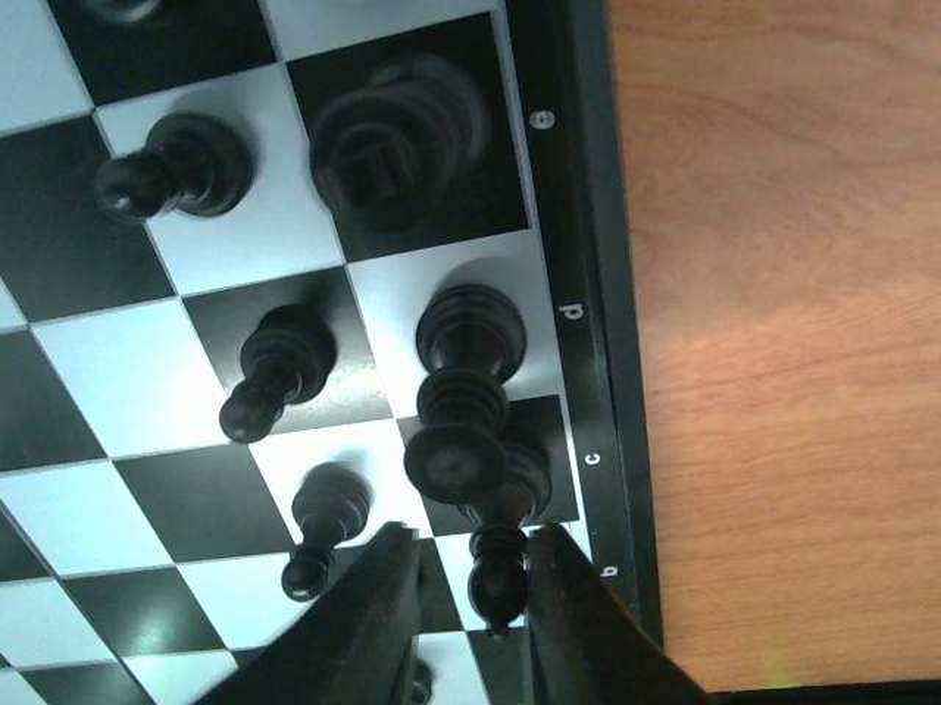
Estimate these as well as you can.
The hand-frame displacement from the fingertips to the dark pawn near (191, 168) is 0.041 m to the left, 0.060 m up and 0.012 m forward.
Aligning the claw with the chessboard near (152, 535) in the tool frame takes 0.074 m to the left and 0.023 m down.
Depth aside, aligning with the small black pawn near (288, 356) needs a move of 0.032 m to the left and 0.029 m up.
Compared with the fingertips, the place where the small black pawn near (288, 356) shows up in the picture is higher.
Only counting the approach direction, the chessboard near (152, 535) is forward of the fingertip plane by 0.027 m.
